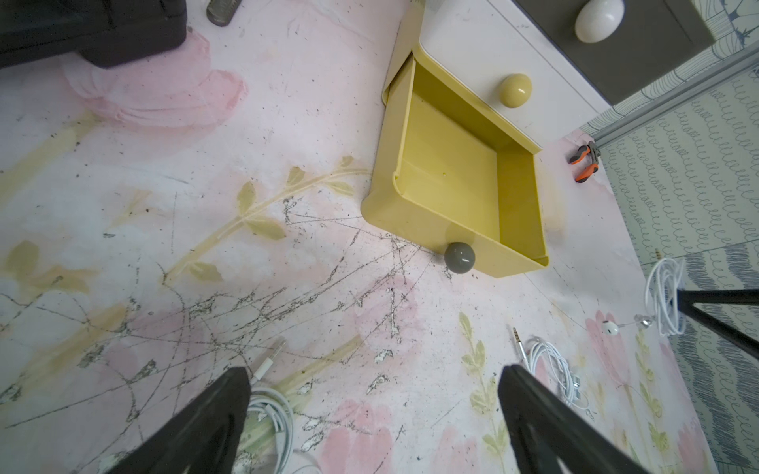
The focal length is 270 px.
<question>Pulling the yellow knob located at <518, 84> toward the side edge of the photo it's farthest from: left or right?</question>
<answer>left</answer>
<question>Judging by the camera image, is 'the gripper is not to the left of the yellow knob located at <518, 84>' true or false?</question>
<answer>false</answer>
